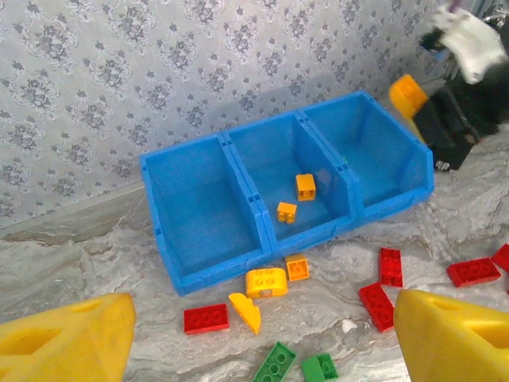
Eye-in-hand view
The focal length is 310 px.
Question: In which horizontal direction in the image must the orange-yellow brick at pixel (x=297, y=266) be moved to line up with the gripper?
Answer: Left

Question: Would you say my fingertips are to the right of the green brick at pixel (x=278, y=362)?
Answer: Nope

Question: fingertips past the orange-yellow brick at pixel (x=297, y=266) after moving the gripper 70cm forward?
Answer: Yep

